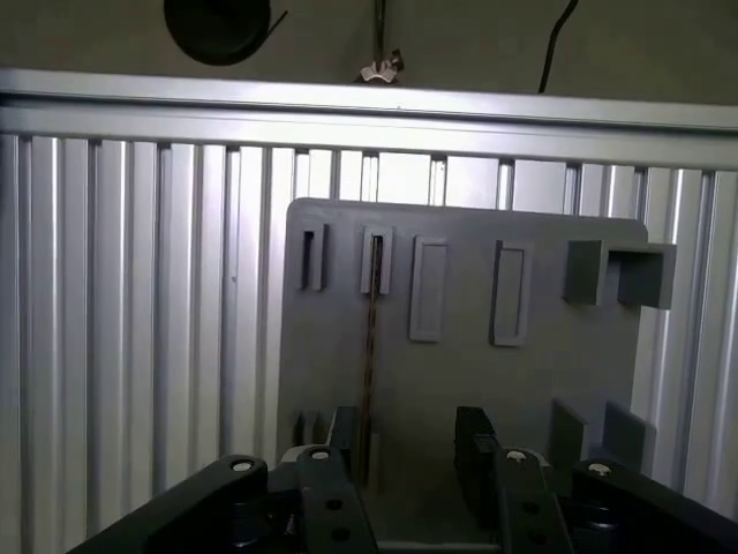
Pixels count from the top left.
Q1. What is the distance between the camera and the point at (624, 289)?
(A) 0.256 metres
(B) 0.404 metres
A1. A

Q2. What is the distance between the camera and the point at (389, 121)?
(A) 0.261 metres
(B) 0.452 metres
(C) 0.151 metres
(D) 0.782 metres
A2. A

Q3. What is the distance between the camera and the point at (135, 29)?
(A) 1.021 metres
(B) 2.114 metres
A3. A

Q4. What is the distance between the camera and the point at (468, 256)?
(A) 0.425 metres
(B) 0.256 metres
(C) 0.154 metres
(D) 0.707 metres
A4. B

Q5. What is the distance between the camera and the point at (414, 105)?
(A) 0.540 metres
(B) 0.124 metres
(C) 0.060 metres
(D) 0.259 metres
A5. D

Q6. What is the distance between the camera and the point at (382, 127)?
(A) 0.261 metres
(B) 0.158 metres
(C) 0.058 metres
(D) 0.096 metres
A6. A

